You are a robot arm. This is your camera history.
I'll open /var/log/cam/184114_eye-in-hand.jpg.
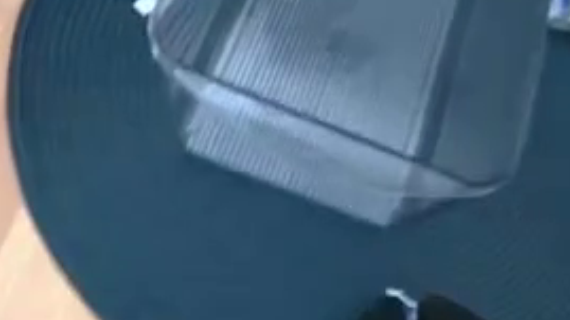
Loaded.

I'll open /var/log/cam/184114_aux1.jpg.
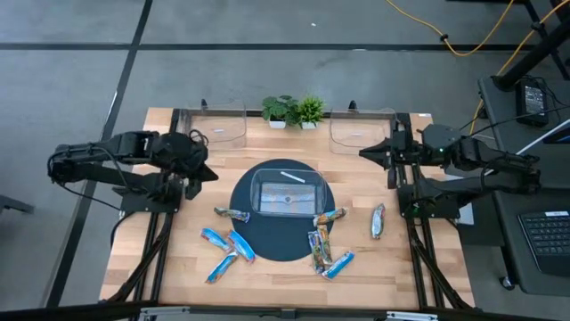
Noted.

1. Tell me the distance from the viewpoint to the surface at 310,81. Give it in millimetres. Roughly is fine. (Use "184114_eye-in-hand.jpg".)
388mm
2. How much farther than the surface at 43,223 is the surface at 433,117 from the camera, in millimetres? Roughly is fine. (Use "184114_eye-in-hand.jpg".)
70mm
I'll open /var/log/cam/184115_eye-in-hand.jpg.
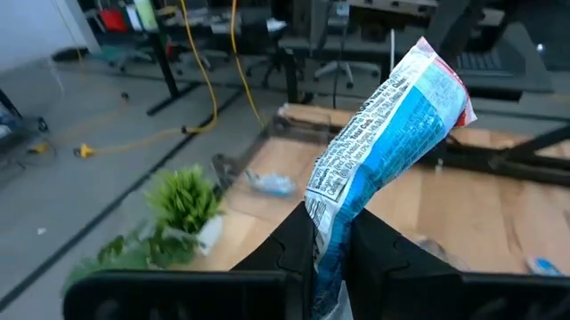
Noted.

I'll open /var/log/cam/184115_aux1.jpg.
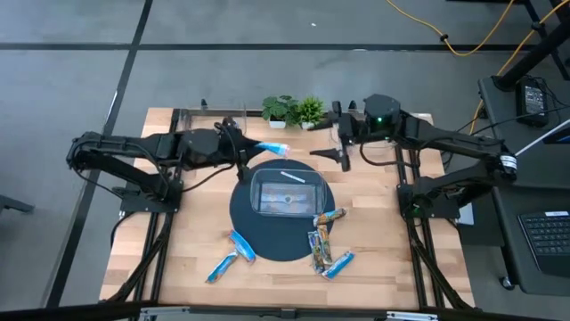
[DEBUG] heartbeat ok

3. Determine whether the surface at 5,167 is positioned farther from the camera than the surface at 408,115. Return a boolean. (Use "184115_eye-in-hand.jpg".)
true
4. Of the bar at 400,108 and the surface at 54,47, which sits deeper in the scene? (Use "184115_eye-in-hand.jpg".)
the surface at 54,47
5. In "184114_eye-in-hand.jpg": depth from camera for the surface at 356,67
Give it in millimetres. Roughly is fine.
399mm
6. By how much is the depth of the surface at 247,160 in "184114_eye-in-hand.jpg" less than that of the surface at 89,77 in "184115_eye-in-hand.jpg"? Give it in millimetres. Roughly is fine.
3505mm
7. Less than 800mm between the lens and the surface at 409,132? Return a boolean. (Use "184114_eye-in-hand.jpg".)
true
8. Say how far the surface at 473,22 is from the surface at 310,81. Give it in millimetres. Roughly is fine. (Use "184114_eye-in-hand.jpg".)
120mm
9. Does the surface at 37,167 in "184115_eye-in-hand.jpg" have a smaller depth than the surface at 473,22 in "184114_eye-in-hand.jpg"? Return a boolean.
false
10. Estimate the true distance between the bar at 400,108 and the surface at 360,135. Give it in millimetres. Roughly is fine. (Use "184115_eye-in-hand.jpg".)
17mm
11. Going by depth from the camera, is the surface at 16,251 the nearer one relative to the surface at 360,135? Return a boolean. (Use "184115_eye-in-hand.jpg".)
false
